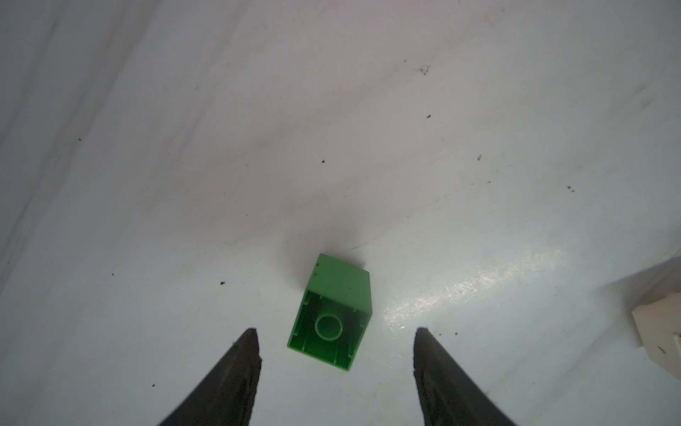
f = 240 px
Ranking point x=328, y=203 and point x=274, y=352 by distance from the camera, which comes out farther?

Point x=274, y=352 is further.

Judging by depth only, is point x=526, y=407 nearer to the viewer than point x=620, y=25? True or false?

False.

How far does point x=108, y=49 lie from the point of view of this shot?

Around 13.7 centimeters.

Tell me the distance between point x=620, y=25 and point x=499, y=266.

About 12.1 centimeters, straight-line.

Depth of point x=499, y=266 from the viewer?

13.8 centimeters from the camera.

